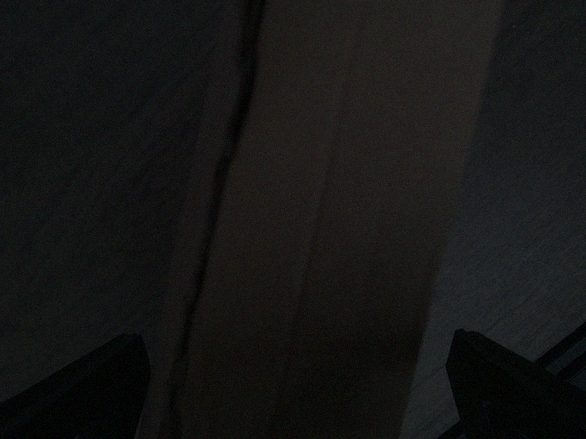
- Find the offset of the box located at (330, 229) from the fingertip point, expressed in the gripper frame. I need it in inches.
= 0.3 to the right, 1.4 up, 0.1 forward
